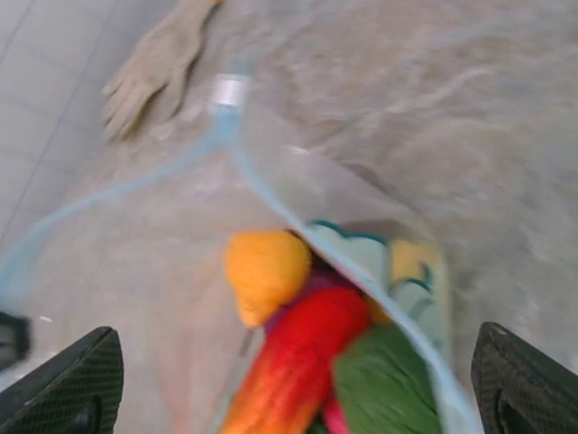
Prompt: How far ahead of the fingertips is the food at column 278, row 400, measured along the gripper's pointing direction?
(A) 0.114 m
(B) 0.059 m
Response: A

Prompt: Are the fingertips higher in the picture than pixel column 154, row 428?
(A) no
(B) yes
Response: B

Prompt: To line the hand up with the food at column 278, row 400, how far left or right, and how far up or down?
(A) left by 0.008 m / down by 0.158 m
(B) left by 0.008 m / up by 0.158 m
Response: A

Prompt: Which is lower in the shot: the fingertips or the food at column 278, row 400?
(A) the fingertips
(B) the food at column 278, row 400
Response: B

